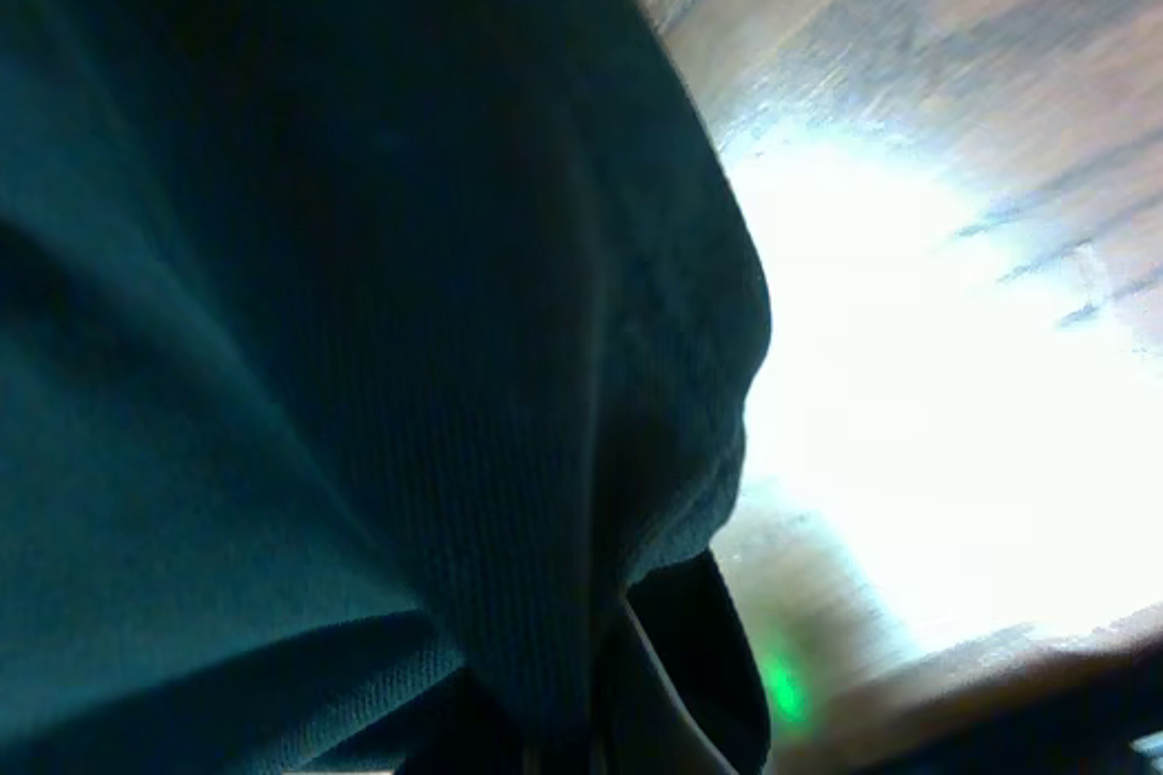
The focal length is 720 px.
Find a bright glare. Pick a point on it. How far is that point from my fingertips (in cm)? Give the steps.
Where the fingertips would meet: pixel (556, 637), depth ≈ 9.5 cm
Bright glare: pixel (1035, 490), depth ≈ 16.6 cm
Ahead = object depth - fingertip depth = 16.6 - 9.5 = 7.1 cm
Right of the fingertips ≈ 11.1 cm
Down from the fingertips ≈ -0.8 cm
Straight-line distance = sqrt(ahead^2 + right^2 + down^2) = sqrt(7.1^2 + 11.1^2 + (-0.8)^2) = 13.2 cm
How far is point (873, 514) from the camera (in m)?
0.172
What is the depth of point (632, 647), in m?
0.075
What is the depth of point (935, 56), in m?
0.112
